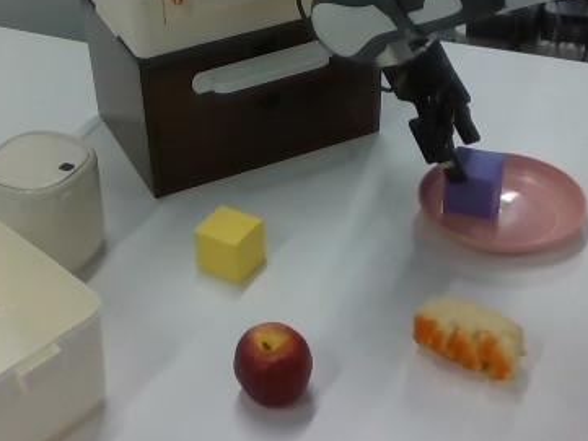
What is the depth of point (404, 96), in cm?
118.4
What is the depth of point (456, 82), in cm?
125.1
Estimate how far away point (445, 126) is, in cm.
118.1
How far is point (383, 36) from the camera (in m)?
0.988
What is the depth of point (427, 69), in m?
1.158
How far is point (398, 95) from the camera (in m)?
1.193
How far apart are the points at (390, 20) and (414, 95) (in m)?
0.229
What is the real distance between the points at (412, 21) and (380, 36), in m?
0.054
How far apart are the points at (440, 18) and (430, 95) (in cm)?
26.4
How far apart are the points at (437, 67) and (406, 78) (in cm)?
3.8
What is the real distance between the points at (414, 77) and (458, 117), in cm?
13.2
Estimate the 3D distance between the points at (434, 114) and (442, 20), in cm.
27.5
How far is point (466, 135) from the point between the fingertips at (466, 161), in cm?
4.6
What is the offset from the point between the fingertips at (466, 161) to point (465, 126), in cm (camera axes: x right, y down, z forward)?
0.5, -4.5, 2.5
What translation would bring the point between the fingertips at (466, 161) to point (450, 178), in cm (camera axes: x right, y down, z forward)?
-3.2, 1.8, -4.4
